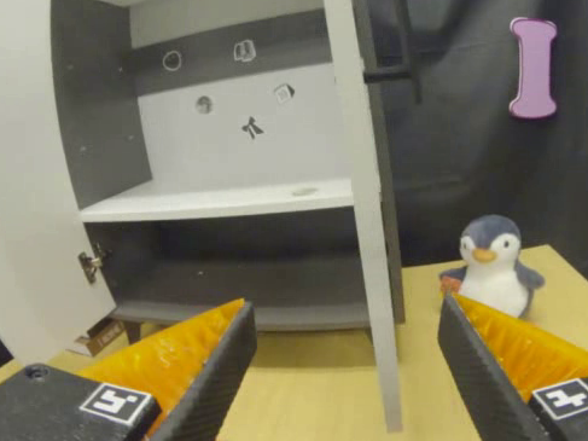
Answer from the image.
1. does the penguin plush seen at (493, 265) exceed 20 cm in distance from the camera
Yes
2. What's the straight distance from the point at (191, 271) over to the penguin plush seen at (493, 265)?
About 57.9 cm.
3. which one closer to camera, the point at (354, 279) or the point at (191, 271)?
The point at (354, 279) is nearer.
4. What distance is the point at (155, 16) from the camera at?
I'd estimate 69.3 cm.
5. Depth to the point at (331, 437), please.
43.7 cm from the camera.
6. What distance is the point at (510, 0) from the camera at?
Looks like 67.8 cm.
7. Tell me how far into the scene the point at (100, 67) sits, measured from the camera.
Looks like 64.1 cm.
